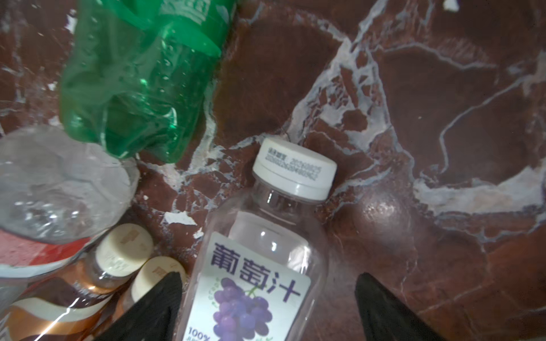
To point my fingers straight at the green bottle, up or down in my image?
Up.
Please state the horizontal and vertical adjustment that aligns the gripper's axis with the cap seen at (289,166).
Right 1.2 centimeters, up 4.9 centimeters.
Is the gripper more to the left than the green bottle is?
No.
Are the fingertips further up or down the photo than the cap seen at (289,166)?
Down.
